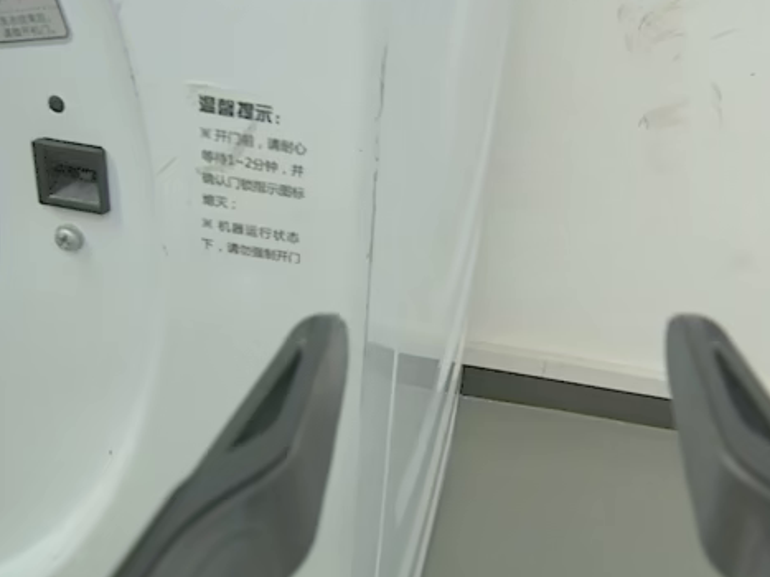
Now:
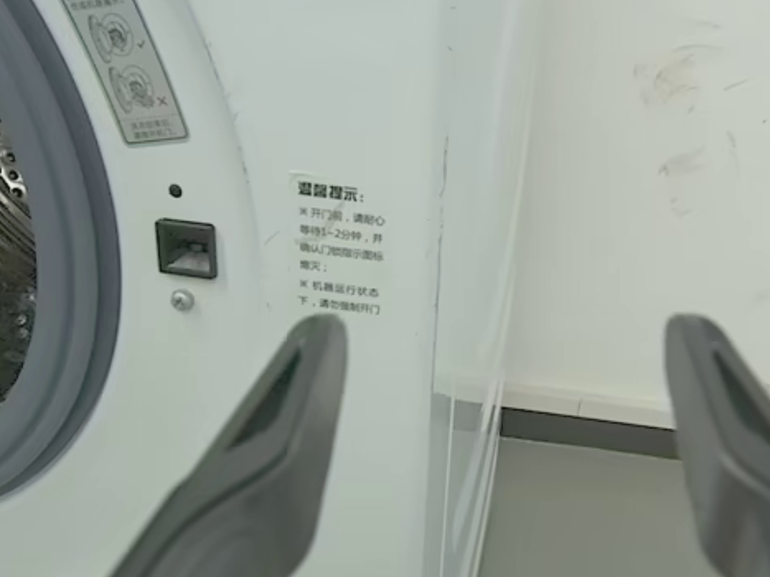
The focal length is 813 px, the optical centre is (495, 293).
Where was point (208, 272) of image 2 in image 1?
[98, 206]
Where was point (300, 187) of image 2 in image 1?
[202, 102]
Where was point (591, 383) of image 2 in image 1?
[557, 344]
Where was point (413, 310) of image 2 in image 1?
[340, 260]
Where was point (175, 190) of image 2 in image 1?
[56, 103]
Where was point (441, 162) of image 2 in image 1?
[375, 77]
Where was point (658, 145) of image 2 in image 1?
[639, 96]
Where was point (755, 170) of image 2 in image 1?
[740, 126]
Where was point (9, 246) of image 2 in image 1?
out of view
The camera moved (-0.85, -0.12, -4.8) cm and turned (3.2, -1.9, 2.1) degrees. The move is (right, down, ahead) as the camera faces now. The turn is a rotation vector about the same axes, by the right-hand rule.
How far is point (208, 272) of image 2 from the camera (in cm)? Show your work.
Same point in image 1: (98, 206)
Lens distortion: small
Without the rotation = (98, 206) rotated by (-3.2, 1.9, -2.1) degrees = (130, 266)
Disparity in x = 130 - 208 = -78 px
Pixels from centre = 130 - 495 = -365 px
Depth = (focal length * move right - pixels from centre * move ahead) / disparity = (813 * (-0.85) - (-365) * (-4.8)) / (-78) = (-691.05 - 1752) / (-78) = -2443.05 / (-78) = 31.3 cm
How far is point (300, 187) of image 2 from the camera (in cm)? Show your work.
Same point in image 1: (202, 102)
Lens distortion: small
Without the rotation = (202, 102) rotated by (-3.2, 1.9, -2.1) degrees = (229, 161)
Disparity in x = 229 - 300 = -71 px
Pixels from centre = 229 - 495 = -266 px
Depth = (focal length * move right - pixels from centre * move ahead) / disparity = (813 * (-0.85) - (-266) * (-4.8)) / (-71) = (-691.05 - 1276.8) / (-71) = -1967.85 / (-71) = 27.7 cm
